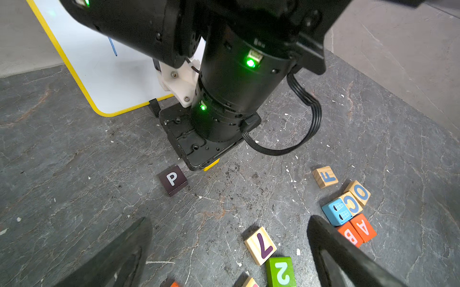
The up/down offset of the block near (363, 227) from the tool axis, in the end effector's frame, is 13.4 centimeters down.
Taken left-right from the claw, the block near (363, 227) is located 20.1 centimeters right.
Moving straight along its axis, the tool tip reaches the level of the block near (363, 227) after 9.5 centimeters.
